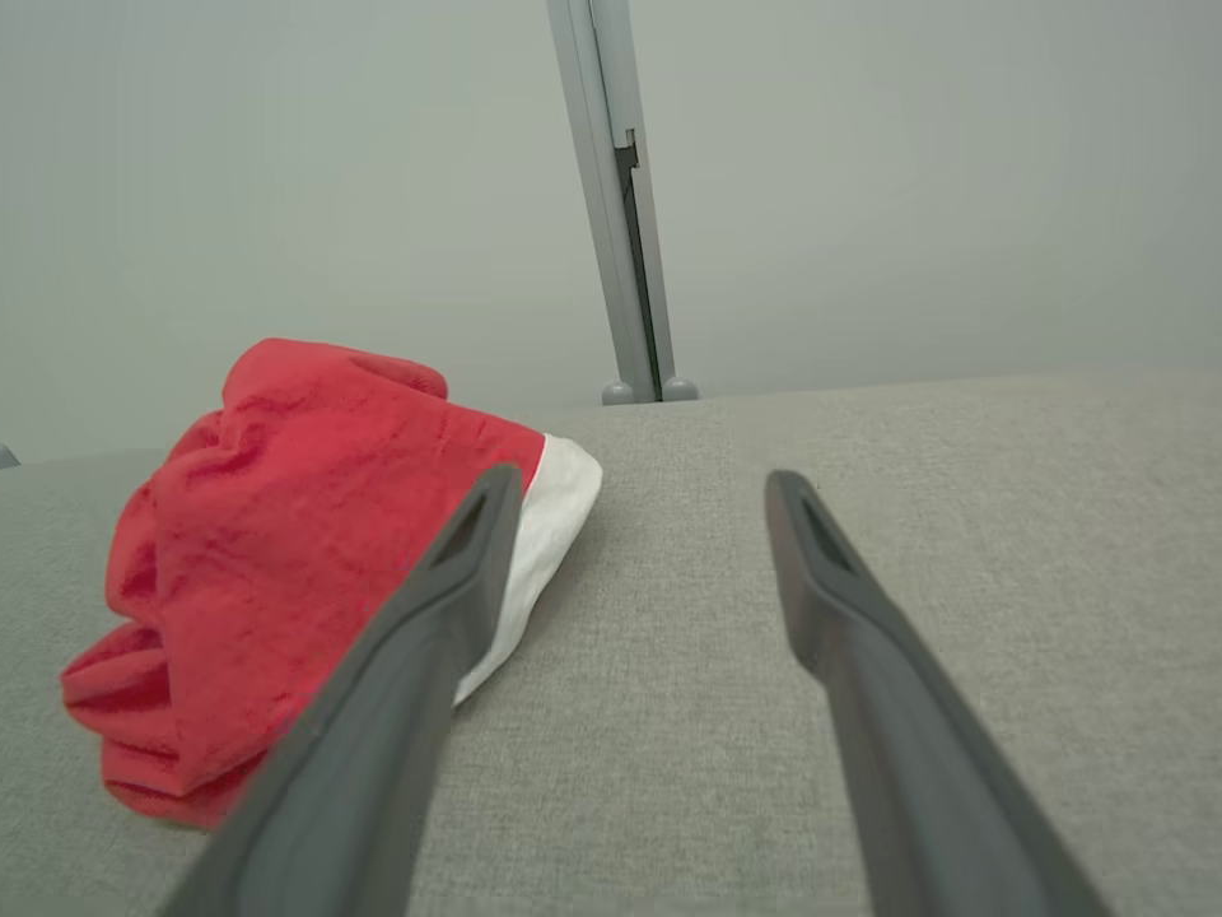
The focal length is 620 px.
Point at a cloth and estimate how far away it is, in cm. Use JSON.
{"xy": [278, 526], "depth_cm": 18.3}
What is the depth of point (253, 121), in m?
0.611
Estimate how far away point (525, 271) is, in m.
0.656
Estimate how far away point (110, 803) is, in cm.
19.9
